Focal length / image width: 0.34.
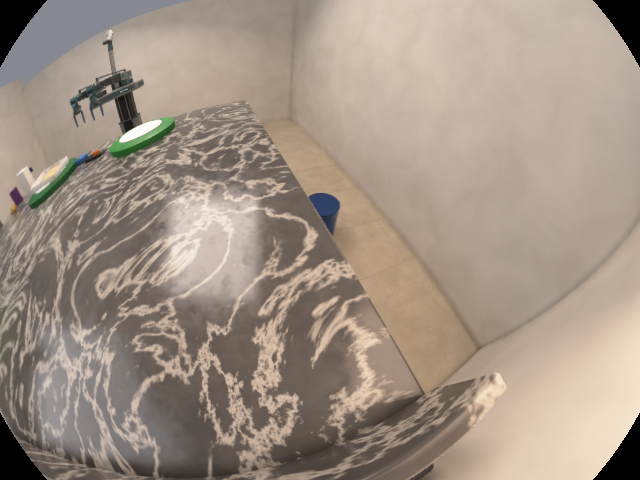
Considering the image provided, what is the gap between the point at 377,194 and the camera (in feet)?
6.715

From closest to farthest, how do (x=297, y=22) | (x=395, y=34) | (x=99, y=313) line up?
1. (x=99, y=313)
2. (x=395, y=34)
3. (x=297, y=22)

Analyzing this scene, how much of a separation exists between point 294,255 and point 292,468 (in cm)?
47.1

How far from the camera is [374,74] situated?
58.24 inches

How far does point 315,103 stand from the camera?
2640 mm

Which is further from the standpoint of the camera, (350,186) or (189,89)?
(189,89)

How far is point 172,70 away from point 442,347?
4626 mm

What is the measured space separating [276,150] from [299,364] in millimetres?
852

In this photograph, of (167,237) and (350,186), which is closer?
(167,237)

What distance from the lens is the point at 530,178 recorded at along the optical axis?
70.7 centimetres

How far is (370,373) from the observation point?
375mm

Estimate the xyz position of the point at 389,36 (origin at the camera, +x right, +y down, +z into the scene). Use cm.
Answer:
(54.6, -159.8, 113.0)

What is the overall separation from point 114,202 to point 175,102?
3.115 m

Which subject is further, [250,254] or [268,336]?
[250,254]

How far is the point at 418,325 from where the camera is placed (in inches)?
52.84

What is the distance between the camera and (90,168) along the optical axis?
84.9cm

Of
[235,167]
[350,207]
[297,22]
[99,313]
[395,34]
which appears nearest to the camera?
[99,313]

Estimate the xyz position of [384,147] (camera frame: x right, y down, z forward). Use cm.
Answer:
(56.2, -80.5, 173.7)

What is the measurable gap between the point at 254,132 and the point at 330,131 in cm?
173.3

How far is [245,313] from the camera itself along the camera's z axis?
0.440 meters

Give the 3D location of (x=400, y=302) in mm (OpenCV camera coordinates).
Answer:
(577, 448, 1456)

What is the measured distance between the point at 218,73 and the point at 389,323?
12.993 feet

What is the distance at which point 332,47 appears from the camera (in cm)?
181.1
